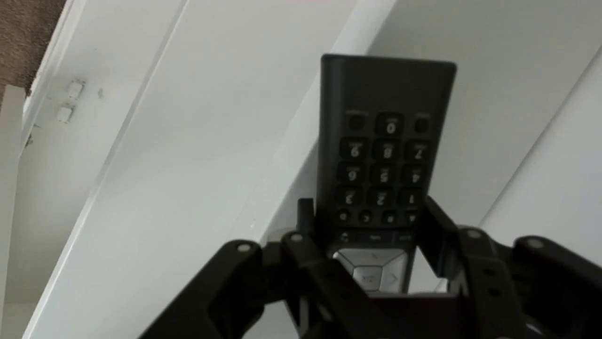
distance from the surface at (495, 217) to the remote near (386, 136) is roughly 29.2 centimetres
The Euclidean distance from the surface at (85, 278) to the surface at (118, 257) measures 4.7 centimetres.
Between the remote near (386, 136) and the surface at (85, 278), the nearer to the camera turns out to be the remote near (386, 136).
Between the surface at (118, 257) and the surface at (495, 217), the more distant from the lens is the surface at (118, 257).
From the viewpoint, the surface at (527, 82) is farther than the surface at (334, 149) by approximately 14.2 centimetres.
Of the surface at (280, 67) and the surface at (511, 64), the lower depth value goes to the surface at (511, 64).
